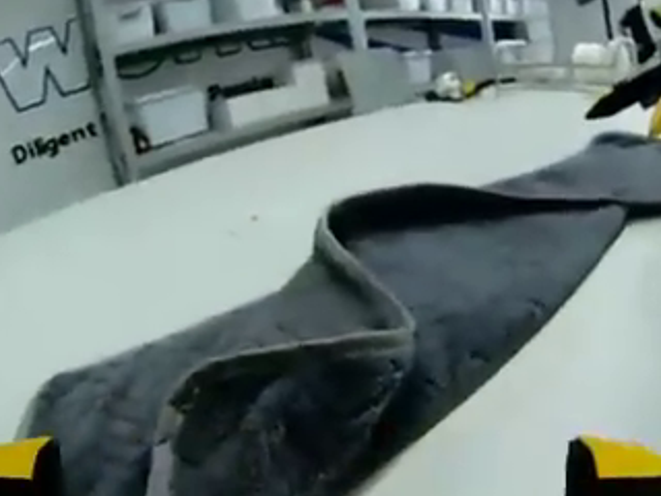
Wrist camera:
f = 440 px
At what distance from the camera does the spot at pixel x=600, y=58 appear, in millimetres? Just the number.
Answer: 957
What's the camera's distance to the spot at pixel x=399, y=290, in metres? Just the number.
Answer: 0.265
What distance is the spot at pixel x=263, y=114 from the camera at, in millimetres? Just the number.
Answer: 2455
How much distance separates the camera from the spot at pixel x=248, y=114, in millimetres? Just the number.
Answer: 2398
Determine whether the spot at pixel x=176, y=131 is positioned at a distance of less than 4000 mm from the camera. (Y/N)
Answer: Y
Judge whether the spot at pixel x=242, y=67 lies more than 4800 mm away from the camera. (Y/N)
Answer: N
